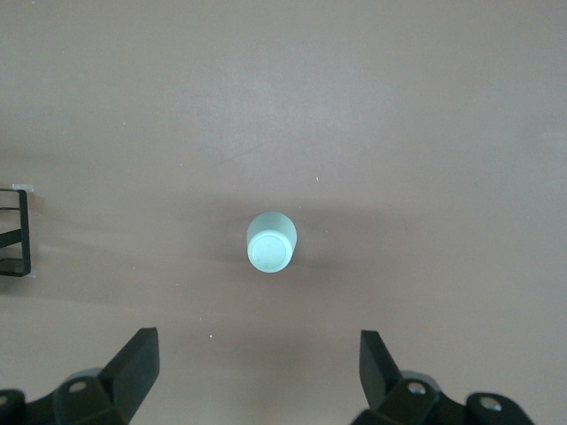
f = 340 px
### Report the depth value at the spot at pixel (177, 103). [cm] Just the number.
48.2

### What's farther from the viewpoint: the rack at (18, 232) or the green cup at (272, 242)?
rack

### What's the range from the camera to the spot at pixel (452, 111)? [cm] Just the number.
48.7

